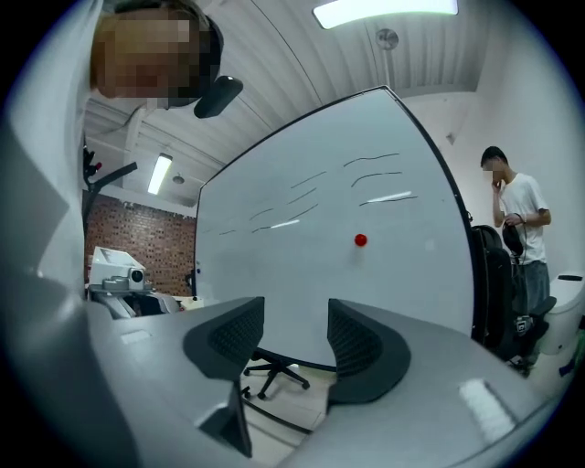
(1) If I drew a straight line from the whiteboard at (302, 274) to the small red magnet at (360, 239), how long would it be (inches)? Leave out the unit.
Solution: 7.1
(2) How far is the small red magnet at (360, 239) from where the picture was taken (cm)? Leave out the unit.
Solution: 30.3
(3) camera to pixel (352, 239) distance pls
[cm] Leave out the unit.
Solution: 32.2
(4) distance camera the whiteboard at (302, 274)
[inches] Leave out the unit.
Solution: 14.7
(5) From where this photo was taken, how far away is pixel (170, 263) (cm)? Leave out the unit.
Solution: 242.4
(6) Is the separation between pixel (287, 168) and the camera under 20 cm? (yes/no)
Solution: no
